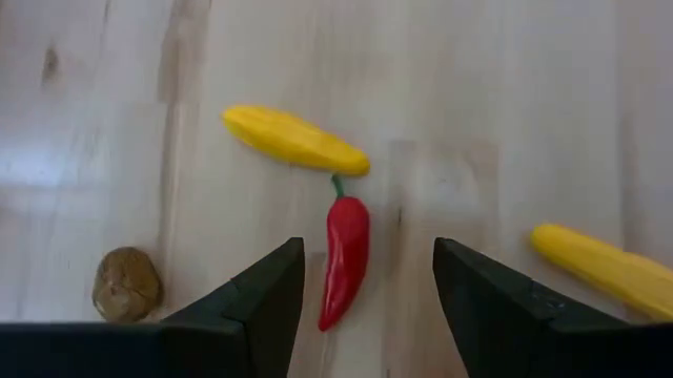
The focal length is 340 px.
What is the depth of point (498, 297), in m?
0.07
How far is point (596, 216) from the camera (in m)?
0.13
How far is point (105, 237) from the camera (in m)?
0.15
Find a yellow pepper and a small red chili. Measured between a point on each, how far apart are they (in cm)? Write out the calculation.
Yellow pepper: pixel (267, 127), depth ≈ 13.3 cm
Small red chili: pixel (349, 215), depth ≈ 13.0 cm
Gap in the image plane ≈ 4.7 cm
Depth gap = 13.3 − 13.0 = 0.3 cm
Total distance = √(gap in the image plane² + depth gap²) = √(4.7² + 0.3²) = 4.7 cm
